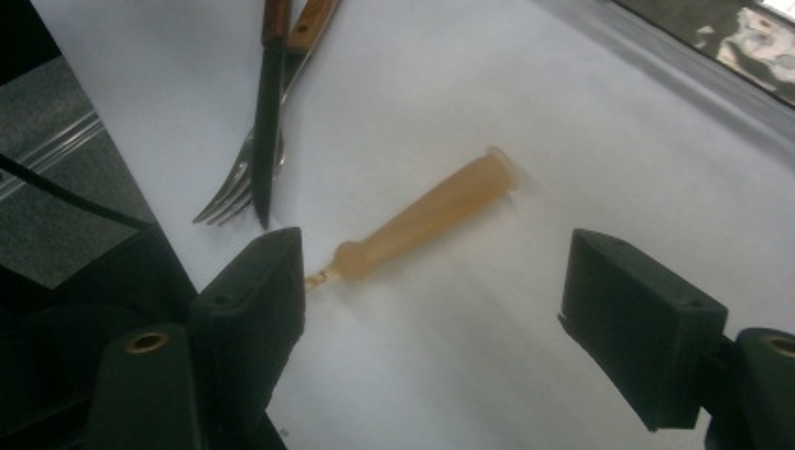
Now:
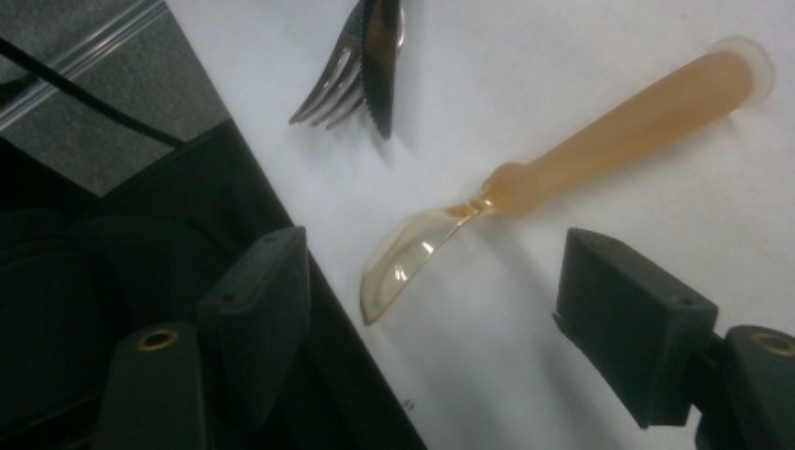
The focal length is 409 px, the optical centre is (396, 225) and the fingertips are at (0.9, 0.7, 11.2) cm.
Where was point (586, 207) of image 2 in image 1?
[413, 268]
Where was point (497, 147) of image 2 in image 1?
[350, 228]
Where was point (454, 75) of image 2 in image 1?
[321, 178]
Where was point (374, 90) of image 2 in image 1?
[258, 195]
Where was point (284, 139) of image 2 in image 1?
[195, 236]
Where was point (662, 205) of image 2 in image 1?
[466, 262]
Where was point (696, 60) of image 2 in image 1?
[475, 160]
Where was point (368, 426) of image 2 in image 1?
out of view
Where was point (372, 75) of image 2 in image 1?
[257, 184]
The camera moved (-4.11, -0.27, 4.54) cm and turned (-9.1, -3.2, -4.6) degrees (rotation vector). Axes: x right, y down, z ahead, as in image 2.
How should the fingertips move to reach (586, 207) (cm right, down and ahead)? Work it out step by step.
Match in image 1: (413, 268)
Lens distortion: small
Without the rotation = (413, 268) rotated by (9.1, 3.2, 4.6) degrees = (435, 205)
Shift in x = 435 − 586 = -151 px
Pixels from centre = 435 − 396 = 39 px
Depth = (focal length × move right − pixels from centre × move ahead) ÷ shift = (409 × (-4.11) − 39 × 4.54) ÷ (-151) = (-1680.99 − 177.06) ÷ (-151) = -1858.05 ÷ (-151) = 12.3 cm
Right of the camera = (x − centre x) × depth ÷ focal length = (586 − 396) × 12.3 ÷ 409 = 5.7 cm
Down from the camera = (y − centre y) × depth ÷ focal length = (207 − 225) × 12.3 ÷ 409 = -0.5 cm
From the fingertips = (right, down, depth) − fingertips = (5.7, -0.5, 12.3) − (0.9, 0.7, 11.2) = (4.8, -1.2, 1.1) cm
Is that point where the fingertips would close? maybe
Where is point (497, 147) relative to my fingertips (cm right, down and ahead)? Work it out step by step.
Match in image 1: (350, 228)
Lens distortion: small
Without the rotation = (350, 228) rotated by (9.1, 3.2, 4.6) degrees = (375, 160)
Shift in x = 375 − 497 = -122 px
Pixels from centre = 375 − 396 = -21 px
Depth = (focal length × move right − pixels from centre × move ahead) ÷ shift = (409 × (-4.11) − (-21) × 4.54) ÷ (-122) = (-1680.99 − (-95.34)) ÷ (-122) = -1585.65 ÷ (-122) = 13.0 cm
Right of the camera = (x − centre x) × depth ÷ focal length = (497 − 396) × 13.0 ÷ 409 = 3.2 cm
Down from the camera = (y − centre y) × depth ÷ focal length = (147 − 225) × 13.0 ÷ 409 = -2.5 cm
From the fingertips = (right, down, depth) − fingertips = (3.2, -2.5, 13.0) − (0.9, 0.7, 11.2) = (2.3, -3.2, 1.8) cm
Is that point where the fingertips would close? no
